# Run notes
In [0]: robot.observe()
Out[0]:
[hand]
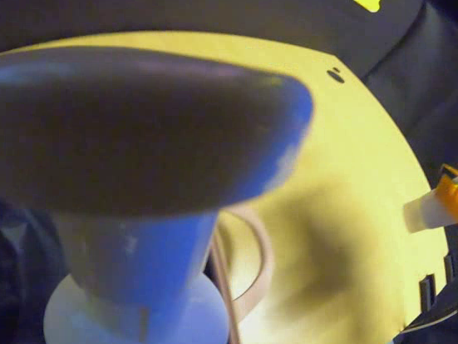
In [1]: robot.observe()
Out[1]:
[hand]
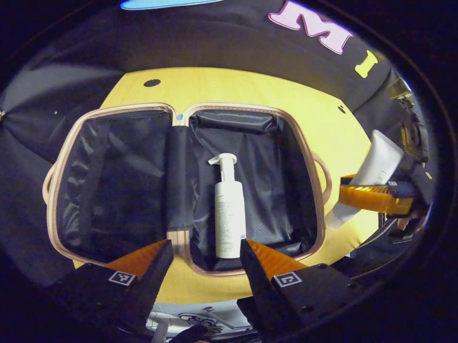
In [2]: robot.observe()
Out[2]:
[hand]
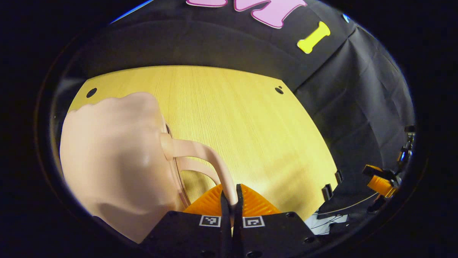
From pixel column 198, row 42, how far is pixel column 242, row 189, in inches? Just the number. 18.1
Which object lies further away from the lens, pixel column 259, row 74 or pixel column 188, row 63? pixel column 259, row 74
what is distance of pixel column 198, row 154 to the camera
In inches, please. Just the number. 4.8
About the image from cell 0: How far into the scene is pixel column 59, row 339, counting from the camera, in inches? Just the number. 2.2
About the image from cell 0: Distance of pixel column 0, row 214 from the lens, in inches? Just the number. 8.1
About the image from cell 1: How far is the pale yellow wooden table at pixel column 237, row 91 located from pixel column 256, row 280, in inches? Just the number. 20.4
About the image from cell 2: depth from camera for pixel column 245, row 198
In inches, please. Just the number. 3.8
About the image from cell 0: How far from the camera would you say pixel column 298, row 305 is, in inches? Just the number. 13.0
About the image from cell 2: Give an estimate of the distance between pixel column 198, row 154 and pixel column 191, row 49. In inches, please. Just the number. 16.4
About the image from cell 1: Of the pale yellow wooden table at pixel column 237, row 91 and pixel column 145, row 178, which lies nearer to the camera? pixel column 145, row 178
